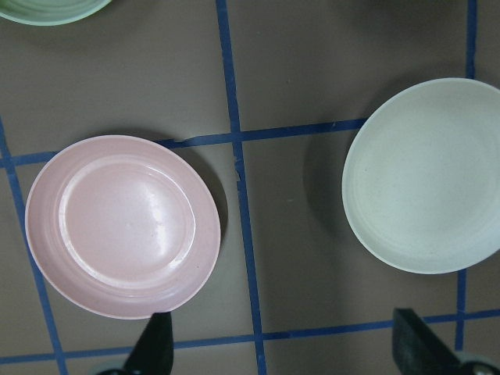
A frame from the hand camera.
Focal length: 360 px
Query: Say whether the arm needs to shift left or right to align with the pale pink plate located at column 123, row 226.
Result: left
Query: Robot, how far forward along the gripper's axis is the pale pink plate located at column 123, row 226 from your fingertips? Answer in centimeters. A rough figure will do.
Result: ~19 cm
